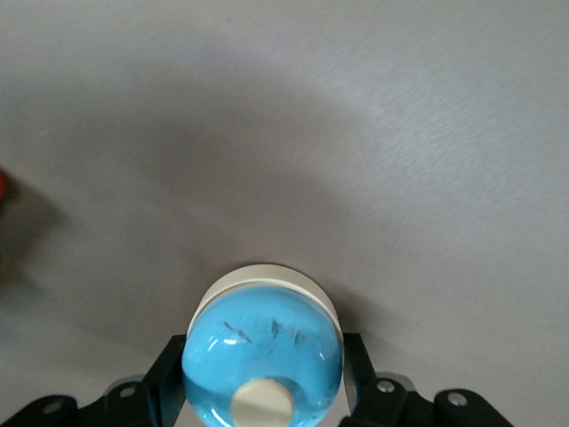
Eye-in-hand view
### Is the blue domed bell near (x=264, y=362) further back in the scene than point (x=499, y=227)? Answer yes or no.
No.

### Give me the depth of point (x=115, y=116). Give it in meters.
0.136 m.

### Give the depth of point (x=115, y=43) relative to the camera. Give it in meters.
0.130 m.

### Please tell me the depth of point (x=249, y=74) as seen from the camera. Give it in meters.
0.132 m.

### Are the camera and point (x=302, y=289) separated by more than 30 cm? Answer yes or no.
No.

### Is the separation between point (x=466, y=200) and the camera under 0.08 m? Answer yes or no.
No.

